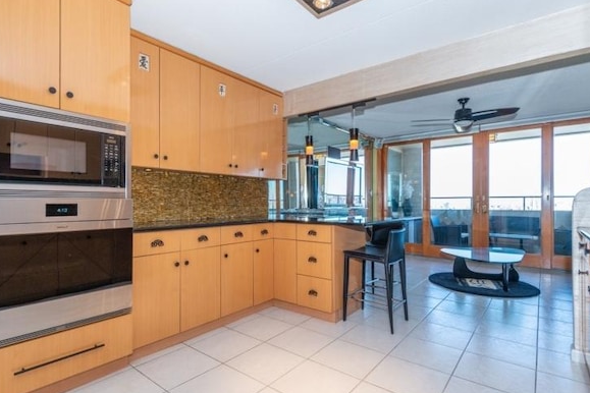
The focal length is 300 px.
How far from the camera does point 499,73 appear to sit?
102 inches

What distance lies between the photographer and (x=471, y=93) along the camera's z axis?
391 centimetres

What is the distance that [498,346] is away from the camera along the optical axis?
239 cm

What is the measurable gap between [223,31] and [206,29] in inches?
5.3

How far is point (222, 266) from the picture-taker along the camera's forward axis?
2.68m

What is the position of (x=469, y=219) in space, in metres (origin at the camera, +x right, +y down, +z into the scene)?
(3.24, 0.43, 5.70)

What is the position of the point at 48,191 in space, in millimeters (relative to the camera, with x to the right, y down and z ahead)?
(-1379, -25, 1638)

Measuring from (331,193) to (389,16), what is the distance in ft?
10.7

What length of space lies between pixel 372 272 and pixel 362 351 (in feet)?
4.59

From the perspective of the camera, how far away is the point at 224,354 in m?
2.20

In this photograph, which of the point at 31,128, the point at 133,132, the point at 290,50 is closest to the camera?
the point at 31,128

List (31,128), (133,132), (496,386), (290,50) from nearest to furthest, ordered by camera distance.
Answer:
(31,128) → (496,386) → (133,132) → (290,50)

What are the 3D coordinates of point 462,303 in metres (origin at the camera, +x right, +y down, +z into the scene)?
(1.84, 1.19, 3.37)

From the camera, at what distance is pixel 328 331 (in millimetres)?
2632

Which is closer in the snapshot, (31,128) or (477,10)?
(31,128)

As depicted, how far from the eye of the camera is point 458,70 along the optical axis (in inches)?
103

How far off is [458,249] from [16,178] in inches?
194

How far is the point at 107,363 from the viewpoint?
1884mm

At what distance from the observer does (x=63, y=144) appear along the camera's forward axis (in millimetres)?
1712

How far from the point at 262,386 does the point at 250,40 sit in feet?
8.55

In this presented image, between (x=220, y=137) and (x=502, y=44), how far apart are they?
2535 millimetres

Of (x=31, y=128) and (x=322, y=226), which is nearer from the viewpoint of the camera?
(x=31, y=128)
